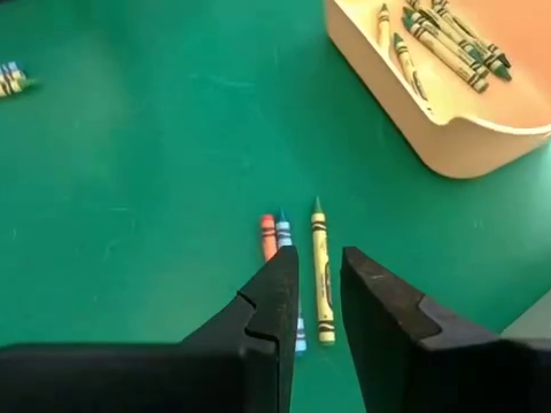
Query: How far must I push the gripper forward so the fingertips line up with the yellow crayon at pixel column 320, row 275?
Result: Measured along the approach axis, the fingertips are short of the yellow crayon at pixel column 320, row 275 by 10 cm.
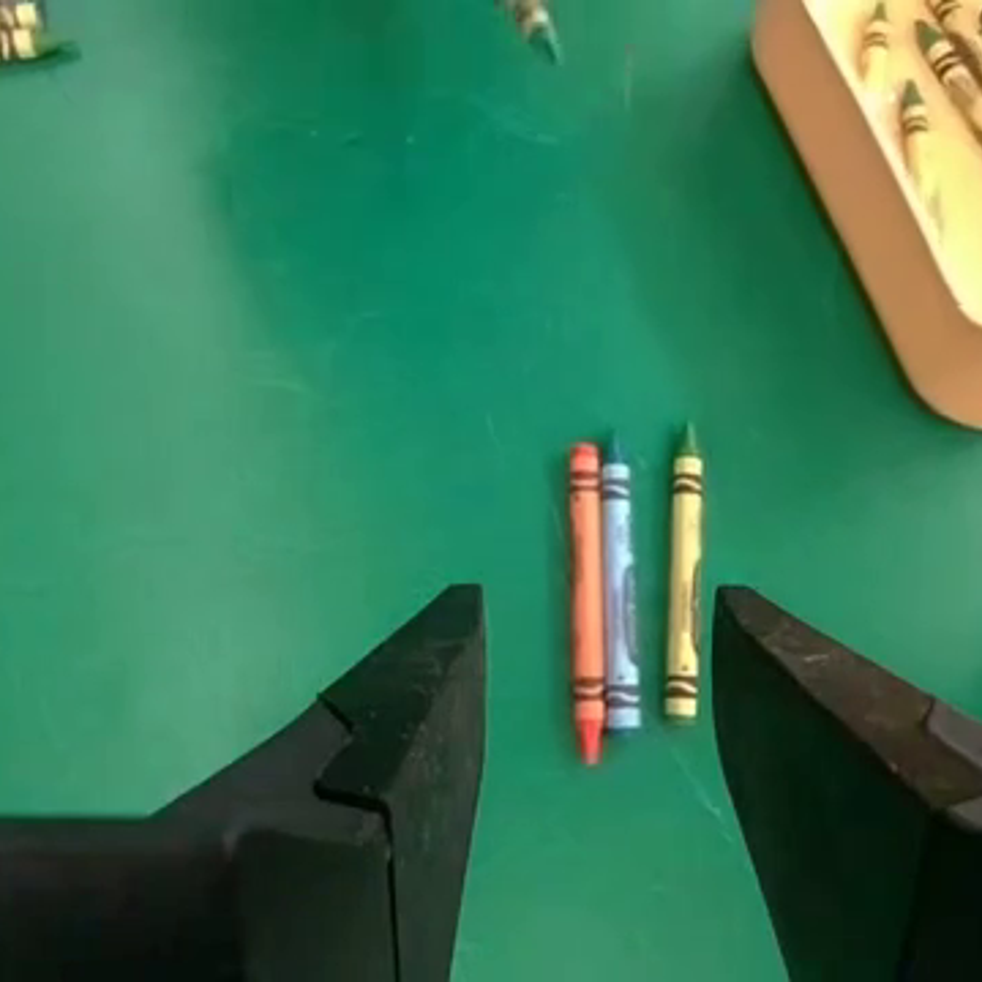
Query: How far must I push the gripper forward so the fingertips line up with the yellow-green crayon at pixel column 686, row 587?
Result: Measured along the approach axis, the fingertips are short of the yellow-green crayon at pixel column 686, row 587 by 14 cm.
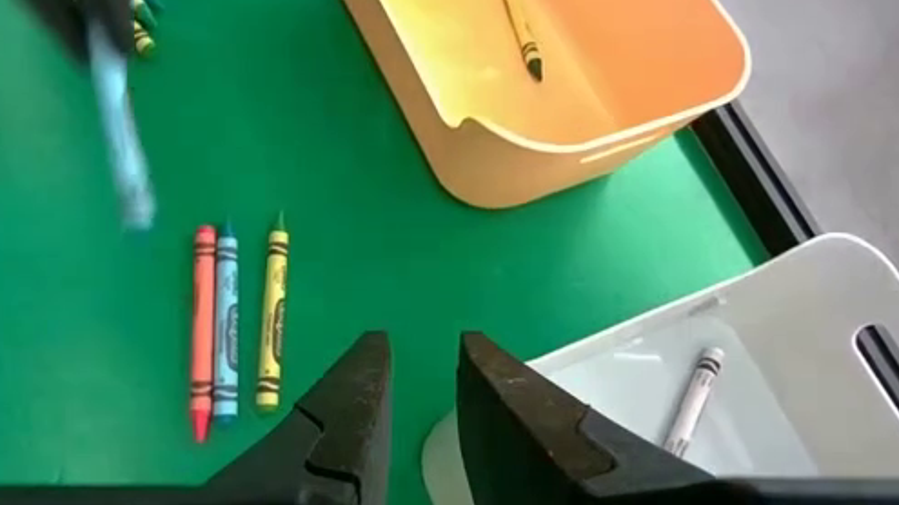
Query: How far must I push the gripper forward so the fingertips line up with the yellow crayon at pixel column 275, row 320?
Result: Measured along the approach axis, the fingertips are short of the yellow crayon at pixel column 275, row 320 by 13 cm.
